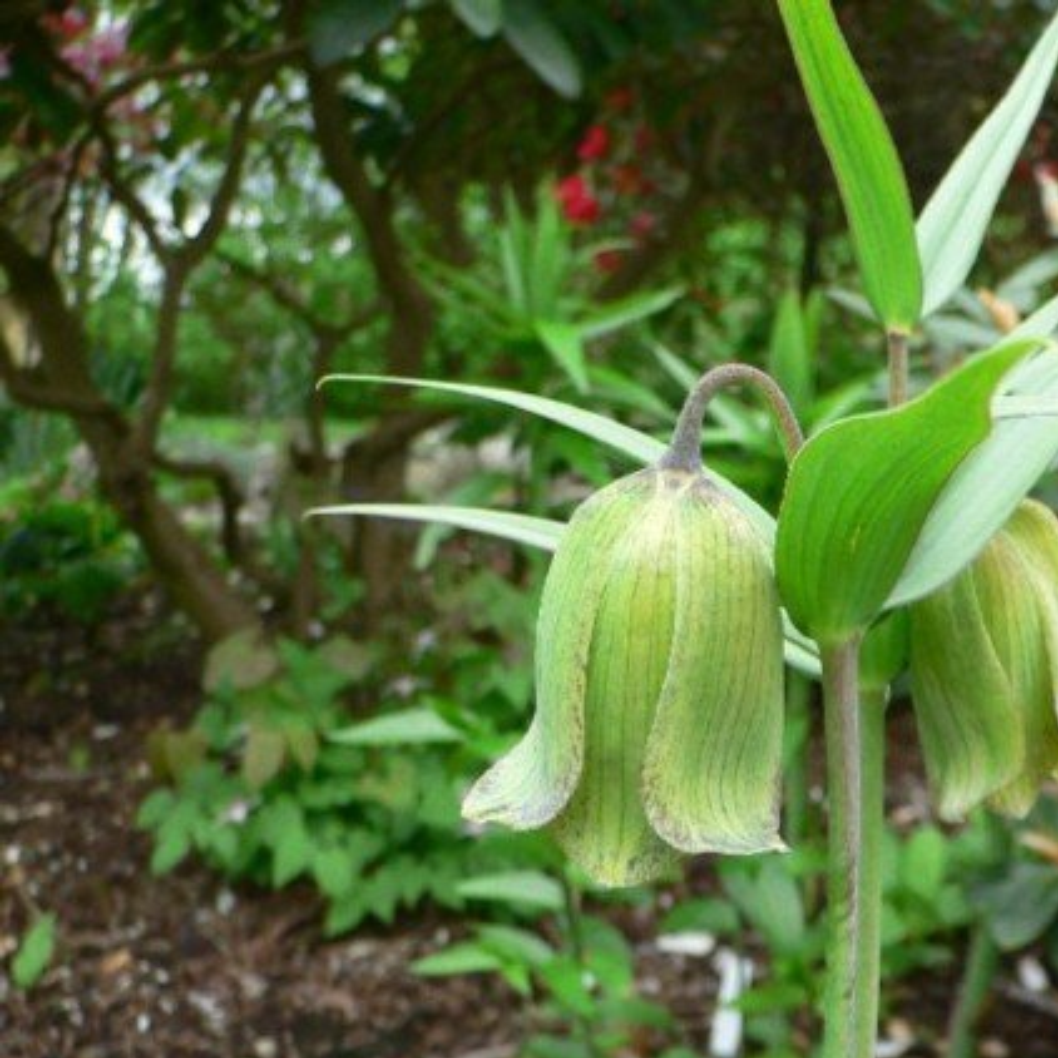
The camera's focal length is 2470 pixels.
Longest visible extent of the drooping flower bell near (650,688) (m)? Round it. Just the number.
0.04
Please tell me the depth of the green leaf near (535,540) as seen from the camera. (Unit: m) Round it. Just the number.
0.26
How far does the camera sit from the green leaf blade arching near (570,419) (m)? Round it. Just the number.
0.25
